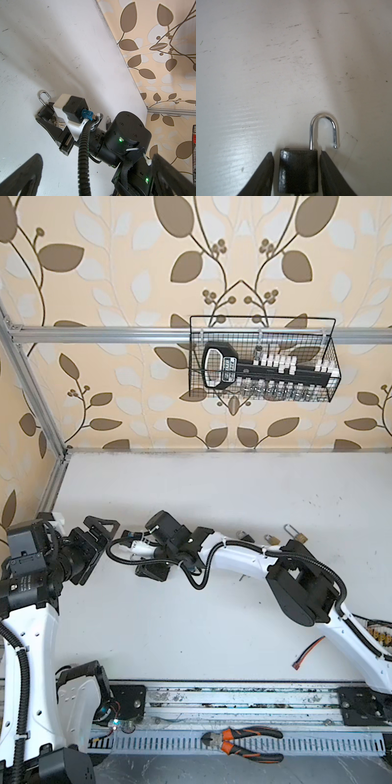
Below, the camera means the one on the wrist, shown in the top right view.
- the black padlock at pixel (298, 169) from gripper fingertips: 1 cm
